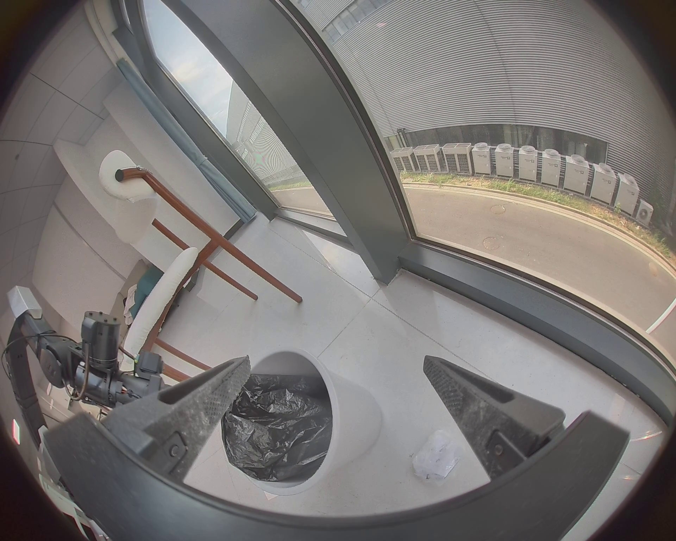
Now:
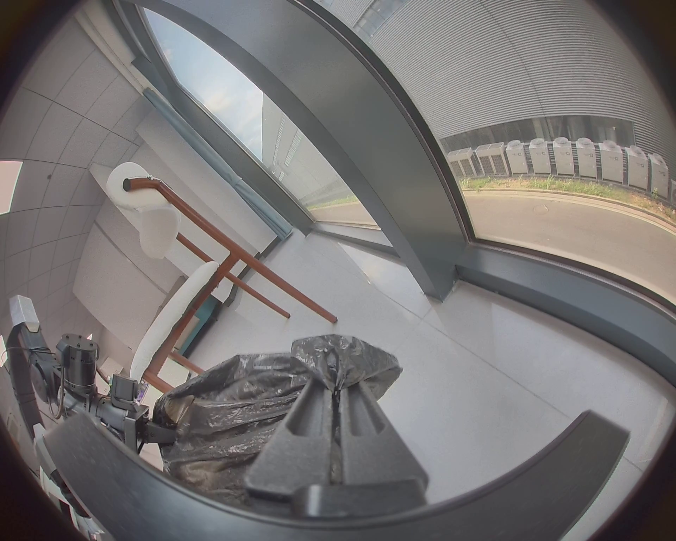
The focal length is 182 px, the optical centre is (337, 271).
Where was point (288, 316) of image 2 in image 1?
[256, 298]
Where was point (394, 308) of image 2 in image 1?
[349, 289]
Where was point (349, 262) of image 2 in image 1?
[312, 249]
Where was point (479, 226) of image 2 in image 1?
[420, 227]
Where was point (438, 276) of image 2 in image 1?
[384, 265]
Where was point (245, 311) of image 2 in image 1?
[207, 296]
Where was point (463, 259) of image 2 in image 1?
[405, 253]
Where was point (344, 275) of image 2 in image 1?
[307, 260]
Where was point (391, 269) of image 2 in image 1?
[348, 257]
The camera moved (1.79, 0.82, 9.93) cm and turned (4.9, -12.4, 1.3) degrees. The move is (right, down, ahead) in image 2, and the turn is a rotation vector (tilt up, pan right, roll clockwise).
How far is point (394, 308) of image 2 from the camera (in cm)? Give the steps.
In image 1: (349, 289)
Lens distortion: small
Corrected for the turn = (349, 289) rotated by (-4.9, 12.4, -1.3) degrees = (391, 305)
Disparity in x = 391 − 394 = -3 px, too small to triangulate
Estimated depth ≈ 48.8 cm
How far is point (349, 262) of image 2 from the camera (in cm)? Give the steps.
In image 1: (312, 249)
Lens distortion: small
Corrected for the turn = (312, 249) rotated by (-4.9, 12.4, -1.3) degrees = (351, 265)
Disparity in y = 265 − 262 = 3 px, too small to triangulate
Estimated depth ≈ 82.8 cm
